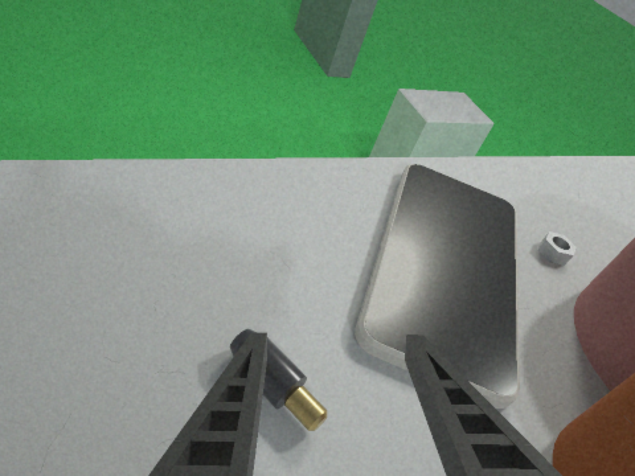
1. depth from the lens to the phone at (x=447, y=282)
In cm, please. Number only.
24.1
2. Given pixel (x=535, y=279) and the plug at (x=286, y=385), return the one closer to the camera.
plug at (x=286, y=385)
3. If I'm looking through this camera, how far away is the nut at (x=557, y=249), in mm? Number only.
285
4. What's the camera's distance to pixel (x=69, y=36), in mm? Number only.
1935
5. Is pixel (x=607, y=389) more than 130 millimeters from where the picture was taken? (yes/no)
yes
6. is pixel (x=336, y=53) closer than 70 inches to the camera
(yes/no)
no
